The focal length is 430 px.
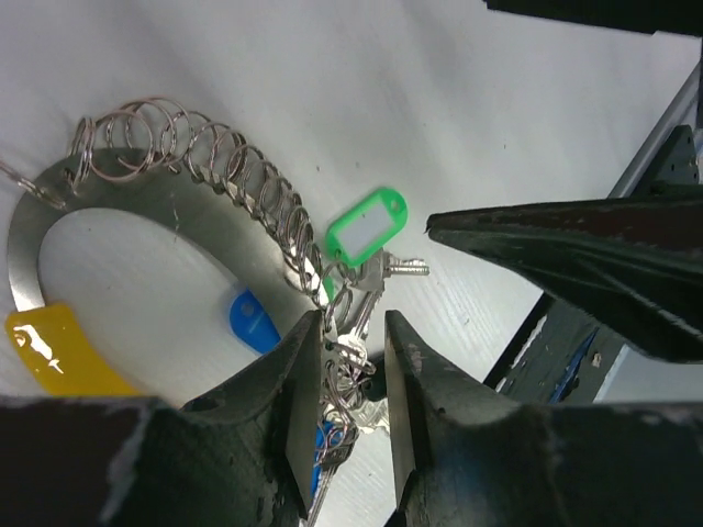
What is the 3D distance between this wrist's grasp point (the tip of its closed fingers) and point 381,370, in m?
0.073

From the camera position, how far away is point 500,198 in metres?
0.253

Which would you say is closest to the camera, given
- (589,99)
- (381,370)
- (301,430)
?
(301,430)

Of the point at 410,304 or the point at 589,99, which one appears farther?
the point at 589,99

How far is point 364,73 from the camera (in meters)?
0.188

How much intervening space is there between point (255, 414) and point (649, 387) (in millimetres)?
470

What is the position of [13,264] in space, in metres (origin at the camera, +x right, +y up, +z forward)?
(-0.102, 0.000, 0.125)

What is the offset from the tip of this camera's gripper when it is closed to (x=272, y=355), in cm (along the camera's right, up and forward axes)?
(-1.8, -0.3, -4.8)

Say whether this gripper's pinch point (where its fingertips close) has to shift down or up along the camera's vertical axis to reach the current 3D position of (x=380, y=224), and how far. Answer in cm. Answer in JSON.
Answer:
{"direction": "up", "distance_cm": 3.7}

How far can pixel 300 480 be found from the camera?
0.086 metres

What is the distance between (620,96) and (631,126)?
32 mm

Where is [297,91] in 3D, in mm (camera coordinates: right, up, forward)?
(-24, 68, 170)

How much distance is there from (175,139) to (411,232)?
116mm

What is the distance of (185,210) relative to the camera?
0.494 ft

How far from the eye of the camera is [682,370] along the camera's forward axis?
1.490 feet

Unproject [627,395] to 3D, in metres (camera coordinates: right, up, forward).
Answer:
(0.248, -0.122, 0.390)

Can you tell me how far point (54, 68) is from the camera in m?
0.125

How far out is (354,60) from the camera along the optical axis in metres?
0.184

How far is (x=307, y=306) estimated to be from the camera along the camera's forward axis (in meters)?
0.184

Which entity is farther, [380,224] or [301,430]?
[380,224]

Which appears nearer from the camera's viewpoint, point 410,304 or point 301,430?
point 301,430

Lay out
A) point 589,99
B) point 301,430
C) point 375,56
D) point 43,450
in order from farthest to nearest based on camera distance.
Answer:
point 589,99 > point 375,56 > point 301,430 > point 43,450

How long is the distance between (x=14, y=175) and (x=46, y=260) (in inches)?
1.02

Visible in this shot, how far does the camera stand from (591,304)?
0.406 ft

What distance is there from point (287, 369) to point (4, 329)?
0.095m

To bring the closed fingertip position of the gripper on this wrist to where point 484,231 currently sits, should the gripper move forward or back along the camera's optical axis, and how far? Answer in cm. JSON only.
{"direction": "back", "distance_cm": 3.7}

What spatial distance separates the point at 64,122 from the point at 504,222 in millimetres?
131
